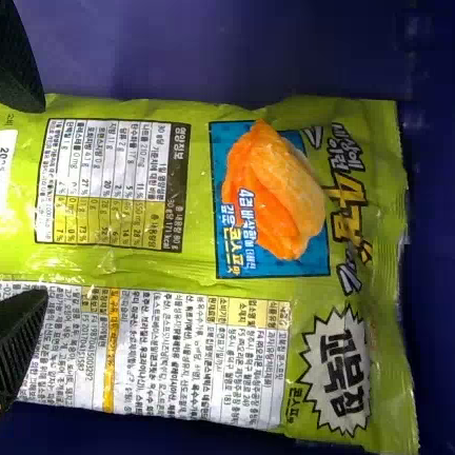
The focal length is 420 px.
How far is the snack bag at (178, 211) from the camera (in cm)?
18.1
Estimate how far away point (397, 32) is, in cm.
21.3
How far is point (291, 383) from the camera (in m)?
0.171
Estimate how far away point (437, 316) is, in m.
0.188
